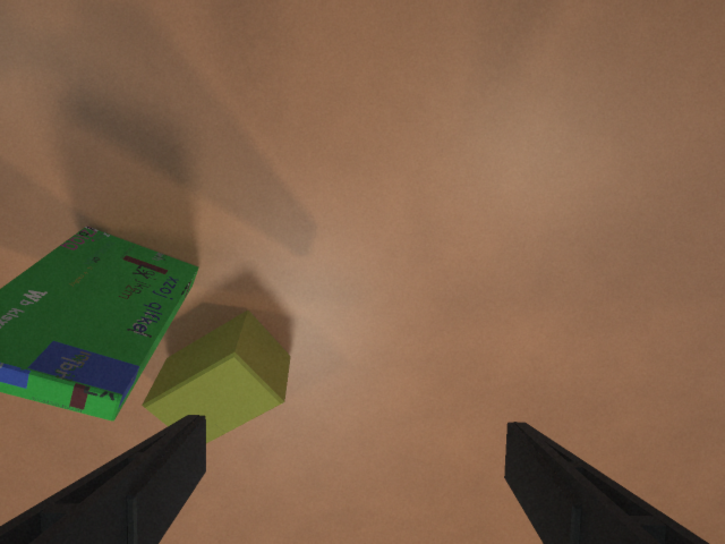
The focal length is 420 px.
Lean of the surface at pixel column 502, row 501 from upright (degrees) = 90
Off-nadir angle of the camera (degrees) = 28
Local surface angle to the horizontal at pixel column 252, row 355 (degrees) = 90
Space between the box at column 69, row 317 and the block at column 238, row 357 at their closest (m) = 0.028
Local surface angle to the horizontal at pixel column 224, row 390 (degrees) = 0
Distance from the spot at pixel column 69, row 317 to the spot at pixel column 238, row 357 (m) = 0.073
